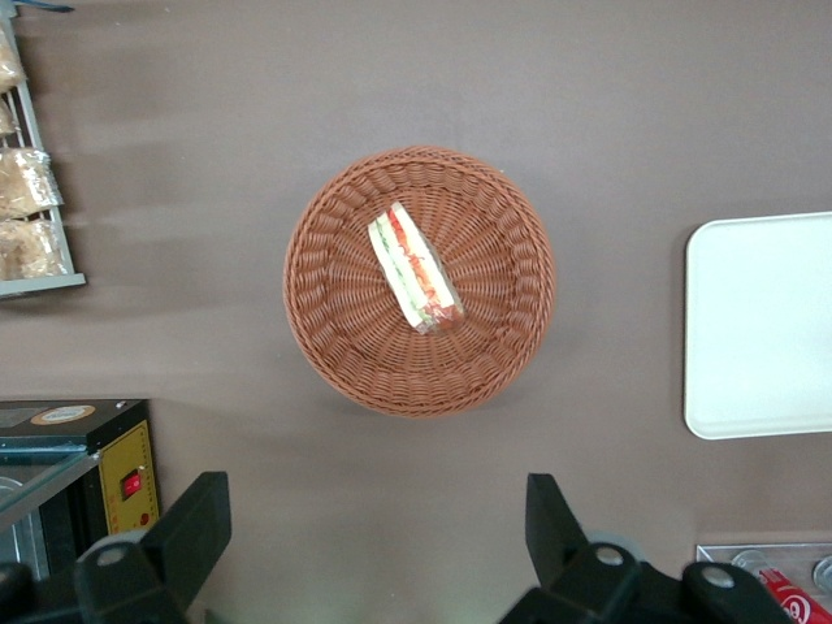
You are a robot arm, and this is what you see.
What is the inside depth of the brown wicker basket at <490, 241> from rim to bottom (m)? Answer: 0.046
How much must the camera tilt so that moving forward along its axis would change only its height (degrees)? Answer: 9
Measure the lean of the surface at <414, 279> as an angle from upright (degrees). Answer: 51
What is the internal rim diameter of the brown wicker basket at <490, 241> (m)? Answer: 0.275
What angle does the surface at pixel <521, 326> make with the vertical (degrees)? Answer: 35
